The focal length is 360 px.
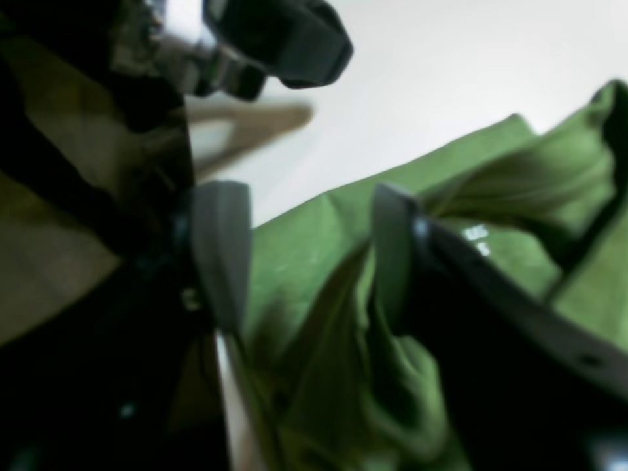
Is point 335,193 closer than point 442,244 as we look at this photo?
No

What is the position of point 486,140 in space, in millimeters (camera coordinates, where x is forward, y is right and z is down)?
(204, 98, -54)

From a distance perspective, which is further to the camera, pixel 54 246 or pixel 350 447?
pixel 54 246

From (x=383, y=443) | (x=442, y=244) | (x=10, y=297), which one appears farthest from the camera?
(x=10, y=297)

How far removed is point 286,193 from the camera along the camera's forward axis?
20.2 cm

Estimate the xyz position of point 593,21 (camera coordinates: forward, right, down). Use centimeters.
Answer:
(22.5, 17.6, -13.5)

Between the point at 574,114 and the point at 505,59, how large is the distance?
2.06 inches

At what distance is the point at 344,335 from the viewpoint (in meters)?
0.165

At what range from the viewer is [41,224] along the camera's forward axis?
1.244 metres

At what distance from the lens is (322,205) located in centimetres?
19.4

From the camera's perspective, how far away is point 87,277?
1181 millimetres

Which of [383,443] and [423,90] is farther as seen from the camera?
[423,90]

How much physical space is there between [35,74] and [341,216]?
1.768 m

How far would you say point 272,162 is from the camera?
21.0cm

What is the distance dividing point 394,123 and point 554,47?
11.3 cm

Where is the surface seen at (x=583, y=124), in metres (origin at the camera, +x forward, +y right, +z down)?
(0.197, 0.148, -0.061)

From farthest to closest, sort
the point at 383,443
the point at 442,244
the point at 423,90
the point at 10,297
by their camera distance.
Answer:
1. the point at 10,297
2. the point at 423,90
3. the point at 383,443
4. the point at 442,244

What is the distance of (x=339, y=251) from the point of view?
0.183 meters

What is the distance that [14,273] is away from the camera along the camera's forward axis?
3.945 ft

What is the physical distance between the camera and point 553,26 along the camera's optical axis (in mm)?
226

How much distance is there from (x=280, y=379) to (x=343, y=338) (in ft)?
0.114

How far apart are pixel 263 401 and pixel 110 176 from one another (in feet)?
4.330

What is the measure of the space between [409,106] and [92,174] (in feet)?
4.430
